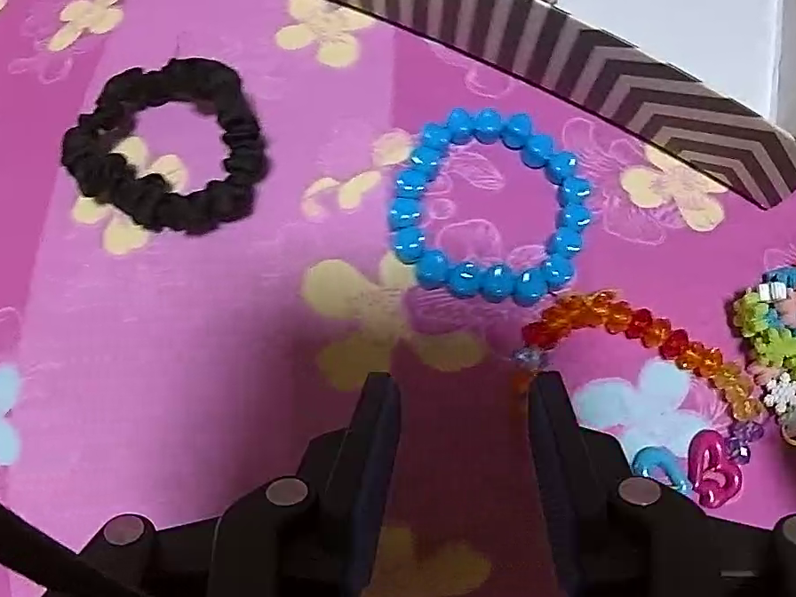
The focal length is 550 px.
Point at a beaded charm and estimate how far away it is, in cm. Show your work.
Pixel: (464, 279)
Opposite edges: (395, 192), (591, 219)
Size in the image = √((591 - 395)² + (219 - 192)²) = 198 px
Physical size ≈ 5.8 cm
Distance from the camera = focal length · physical size / size in the image = 550 · 5.8 / 198 = 16.1 cm
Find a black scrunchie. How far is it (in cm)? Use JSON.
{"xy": [103, 175], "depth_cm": 13.8}
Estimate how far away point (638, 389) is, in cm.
15.0
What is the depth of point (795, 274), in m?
0.161
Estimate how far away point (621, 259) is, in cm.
16.5
